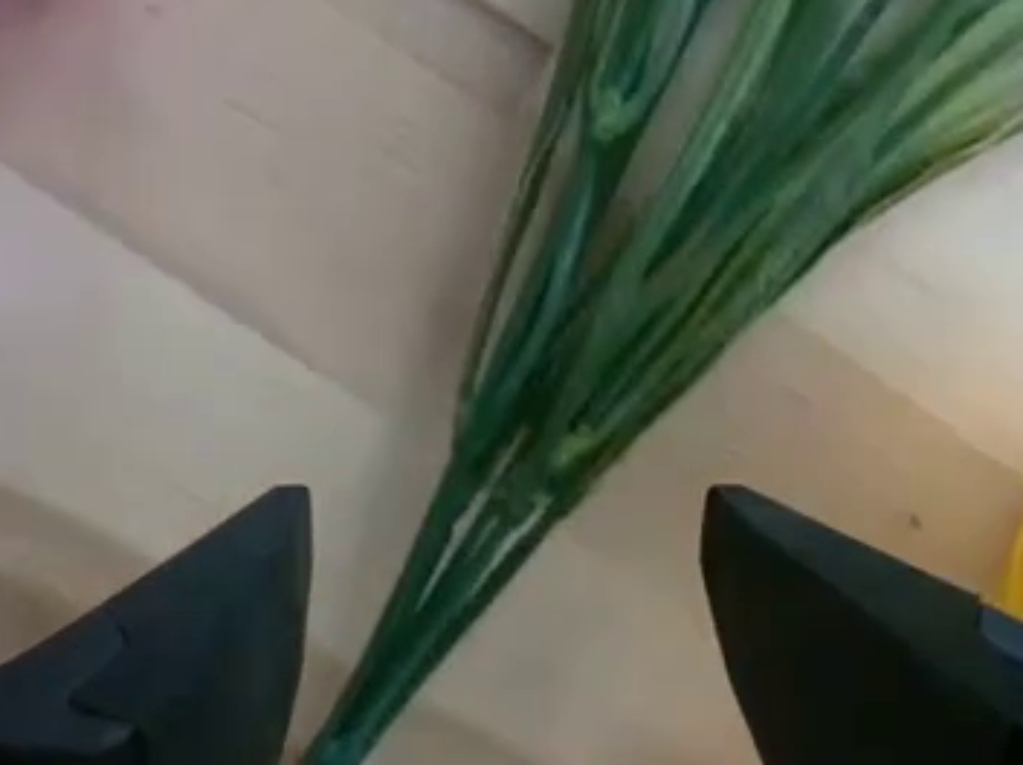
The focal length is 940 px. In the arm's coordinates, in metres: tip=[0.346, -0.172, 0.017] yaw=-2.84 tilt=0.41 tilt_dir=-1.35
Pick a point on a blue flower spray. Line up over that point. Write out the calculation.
Blue flower spray: at (621, 354)
Where the gripper would land: (510, 513)
Error right in the image ≈ 0.015 m
Error up in the image ≈ 0.022 m
Image right, in the arm's axes = (cos(yaw), sin(yaw)) = (cos(-2.84), sin(-2.84)) = (-0.955, -0.297)
Image up, in the arm's axes = (-sin(yaw), cos(yaw)) = (0.297, -0.955)
Move = error right × image right + error up × image up = 0.015 × (-0.955, -0.297) + 0.022 × (0.297, -0.955) = (-0.008, -0.025) m
New position = tip + move = (0.346, -0.172) + (-0.008, -0.025) = (0.338, -0.197) m
Distance to move = √((-0.008)² + (-0.025)²) = 0.026 m
Lined up already (within 0.02 m)? 0.026 ≥ 0.02, so no
